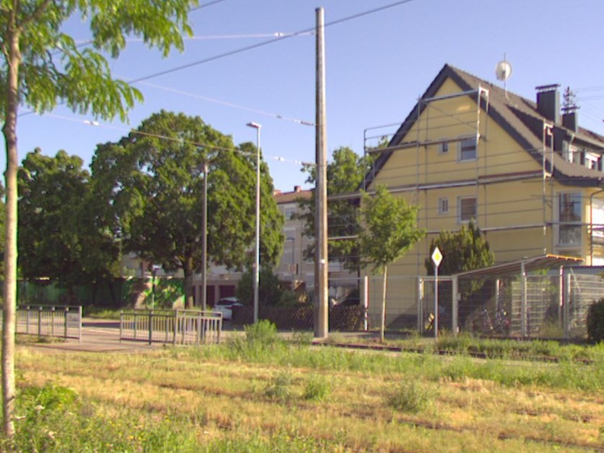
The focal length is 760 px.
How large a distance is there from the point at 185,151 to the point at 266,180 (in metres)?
6.14

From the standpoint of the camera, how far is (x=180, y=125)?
4796 centimetres

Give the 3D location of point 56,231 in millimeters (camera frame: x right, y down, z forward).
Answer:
(-15640, 300, 48997)

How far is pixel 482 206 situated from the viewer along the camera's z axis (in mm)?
33648

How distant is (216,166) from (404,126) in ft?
66.5

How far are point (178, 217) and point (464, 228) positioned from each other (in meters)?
23.6

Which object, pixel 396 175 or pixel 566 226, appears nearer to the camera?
pixel 566 226

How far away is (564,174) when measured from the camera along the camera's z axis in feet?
102

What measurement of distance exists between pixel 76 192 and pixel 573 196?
32.7 m

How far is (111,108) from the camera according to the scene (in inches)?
227

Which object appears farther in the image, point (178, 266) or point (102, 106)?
point (178, 266)

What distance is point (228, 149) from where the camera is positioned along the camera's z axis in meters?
48.1

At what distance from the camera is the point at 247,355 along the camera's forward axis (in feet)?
52.8

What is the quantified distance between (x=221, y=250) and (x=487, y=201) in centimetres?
2230

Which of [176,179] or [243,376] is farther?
[176,179]

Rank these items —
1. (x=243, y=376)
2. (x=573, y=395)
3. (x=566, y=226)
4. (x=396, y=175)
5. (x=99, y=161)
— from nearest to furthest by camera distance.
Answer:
(x=573, y=395)
(x=243, y=376)
(x=566, y=226)
(x=396, y=175)
(x=99, y=161)

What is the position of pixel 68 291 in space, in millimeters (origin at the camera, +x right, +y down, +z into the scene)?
(-16084, 4440, 52738)

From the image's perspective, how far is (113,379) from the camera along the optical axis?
11.1 m

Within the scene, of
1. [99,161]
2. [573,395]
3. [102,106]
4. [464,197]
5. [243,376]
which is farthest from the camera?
[99,161]

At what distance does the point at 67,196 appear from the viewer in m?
50.1

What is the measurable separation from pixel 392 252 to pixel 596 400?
14878mm

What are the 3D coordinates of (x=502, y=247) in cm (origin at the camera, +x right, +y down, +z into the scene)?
(872, 87, 3289)

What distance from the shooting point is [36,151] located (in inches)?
2048
